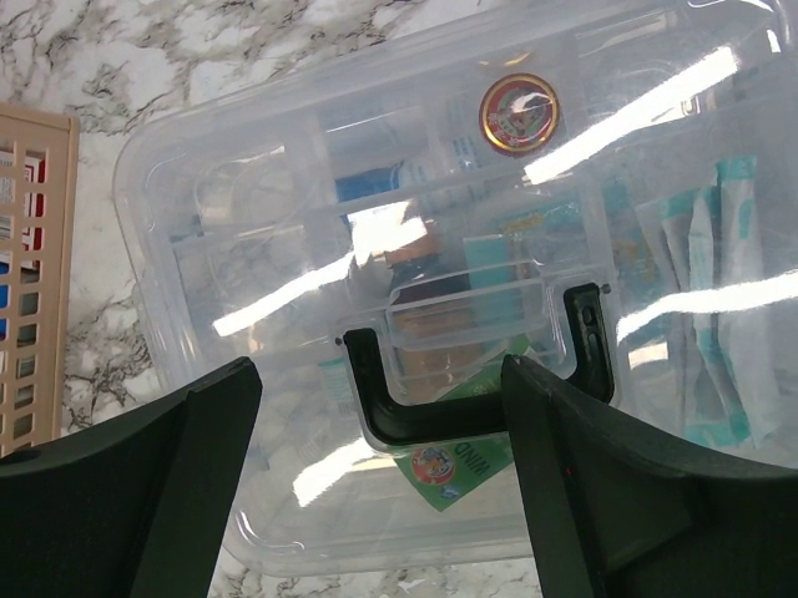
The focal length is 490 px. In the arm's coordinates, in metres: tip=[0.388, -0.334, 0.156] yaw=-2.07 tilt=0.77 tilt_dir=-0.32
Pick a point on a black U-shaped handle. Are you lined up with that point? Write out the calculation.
Black U-shaped handle: pixel (397, 424)
Going straight down, the gripper lands at: (385, 360)
Gap right in the image ~ 0.004 m
Gap up in the image ~ -0.020 m
Image right, in the arm's axes = (cos(yaw), sin(yaw)) = (cos(-2.07), sin(-2.07)) = (-0.479, -0.878)
Image up, in the arm's axes = (-sin(yaw), cos(yaw)) = (0.878, -0.479)
Move = gap right * image right + gap up * image up = 0.004 * (-0.479, -0.878) + (-0.020) * (0.878, -0.479) = (-0.019, 0.006) m
New position = tip + move = (0.388, -0.334) + (-0.019, 0.006) = (0.369, -0.328) m
Length of the move = sqrt((-0.019)**2 + 0.006**2) = 0.01992 m
Lined up (within 0.02 m)? 0.01992 < 0.02, so yes
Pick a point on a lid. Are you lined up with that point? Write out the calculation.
Lid: pixel (269, 199)
Going straight down, the gripper lands at: (385, 360)
Gap right in the image ~ -0.096 m
Gap up in the image ~ 0.064 m
Image right, in the arm's axes = (cos(yaw), sin(yaw)) = (cos(-2.07), sin(-2.07)) = (-0.479, -0.878)
Image up, in the arm's axes = (-sin(yaw), cos(yaw)) = (0.878, -0.479)
Move = gap right * image right + gap up * image up = -0.096 * (-0.479, -0.878) + 0.064 * (0.878, -0.479) = (0.102, 0.054) m
New position = tip + move = (0.388, -0.334) + (0.102, 0.054) = (0.490, -0.280) m
Length of the move = sqrt(0.102**2 + 0.054**2) = 0.115 m
Lined up (within 0.02 m)? 0.115 >= 0.02, so no
